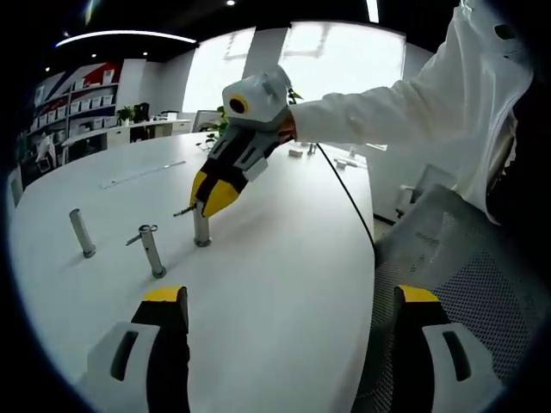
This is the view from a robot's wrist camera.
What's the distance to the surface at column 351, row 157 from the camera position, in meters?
1.395 m.

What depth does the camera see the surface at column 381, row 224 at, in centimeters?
223.3 cm.

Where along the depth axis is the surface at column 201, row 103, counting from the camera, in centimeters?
292.6 cm.

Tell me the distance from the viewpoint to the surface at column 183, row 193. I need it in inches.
13.1 in.

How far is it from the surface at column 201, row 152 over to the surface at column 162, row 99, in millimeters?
4795 mm.

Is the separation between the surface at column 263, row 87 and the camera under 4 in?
No.

